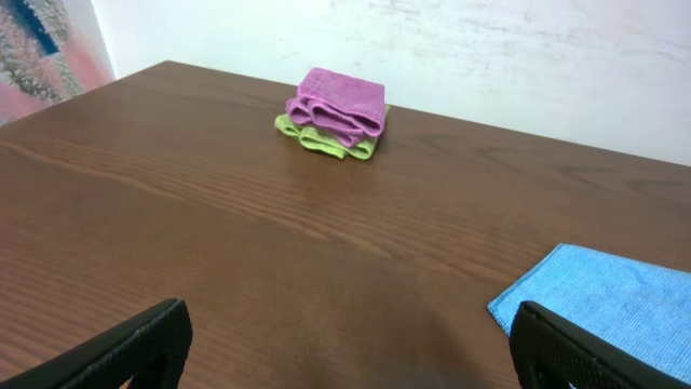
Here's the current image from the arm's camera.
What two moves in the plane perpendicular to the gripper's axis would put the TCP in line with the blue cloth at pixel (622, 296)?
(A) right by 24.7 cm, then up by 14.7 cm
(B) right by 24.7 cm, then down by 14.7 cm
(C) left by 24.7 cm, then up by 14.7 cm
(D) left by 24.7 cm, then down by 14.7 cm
B
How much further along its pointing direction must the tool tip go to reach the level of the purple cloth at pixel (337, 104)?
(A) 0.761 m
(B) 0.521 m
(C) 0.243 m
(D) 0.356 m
D
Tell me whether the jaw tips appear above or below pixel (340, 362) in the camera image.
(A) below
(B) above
B
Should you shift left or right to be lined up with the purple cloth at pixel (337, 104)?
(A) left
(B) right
A
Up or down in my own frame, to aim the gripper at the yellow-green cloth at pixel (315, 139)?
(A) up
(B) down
B
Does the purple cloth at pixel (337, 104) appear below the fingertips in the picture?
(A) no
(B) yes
A
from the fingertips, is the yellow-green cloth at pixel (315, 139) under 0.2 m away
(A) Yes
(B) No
B
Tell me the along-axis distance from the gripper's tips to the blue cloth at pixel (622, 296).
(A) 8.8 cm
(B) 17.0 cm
B
